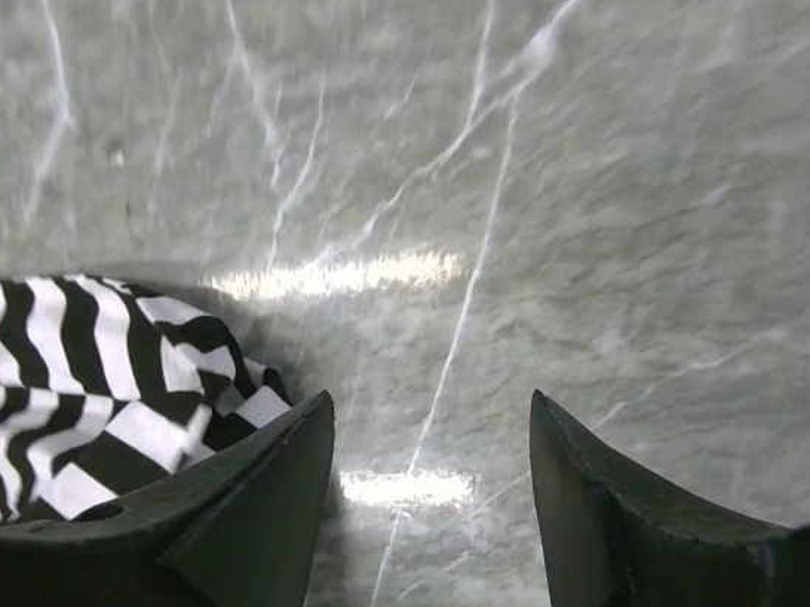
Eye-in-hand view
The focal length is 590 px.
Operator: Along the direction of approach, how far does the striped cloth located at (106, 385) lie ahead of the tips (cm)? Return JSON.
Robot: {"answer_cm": 10.0}
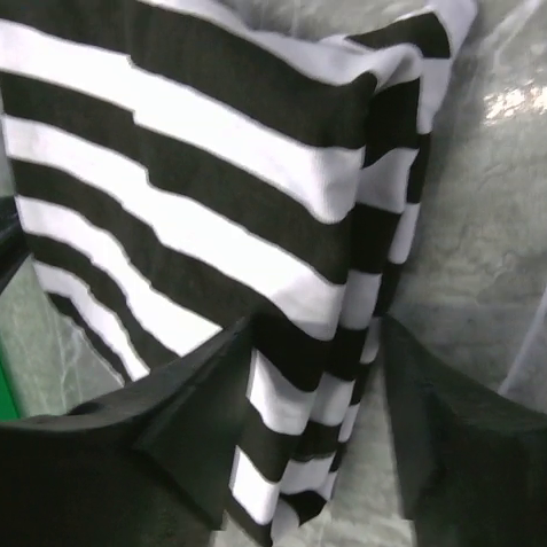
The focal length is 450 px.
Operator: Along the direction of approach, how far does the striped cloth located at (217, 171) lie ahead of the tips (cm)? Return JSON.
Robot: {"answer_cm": 2.6}
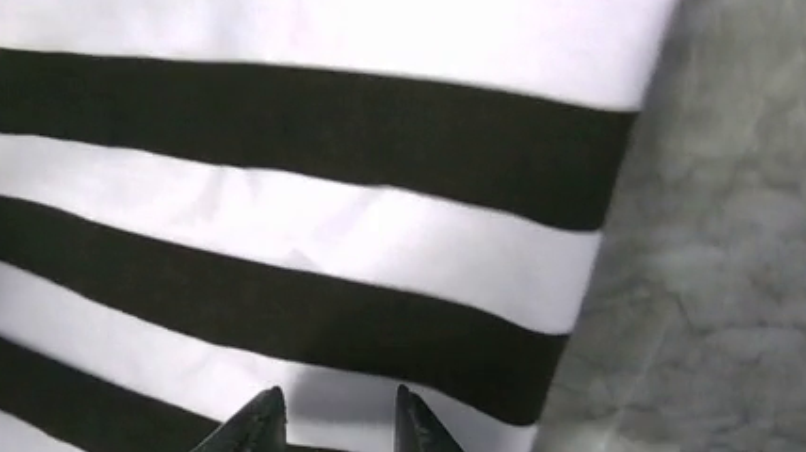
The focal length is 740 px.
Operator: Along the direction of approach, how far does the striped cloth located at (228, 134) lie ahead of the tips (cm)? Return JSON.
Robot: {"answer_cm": 3.7}
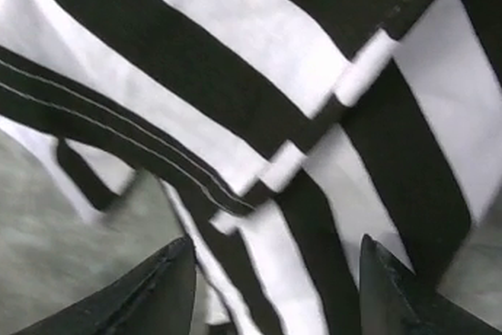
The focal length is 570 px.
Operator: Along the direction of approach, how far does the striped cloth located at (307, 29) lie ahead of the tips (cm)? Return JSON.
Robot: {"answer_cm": 2.7}
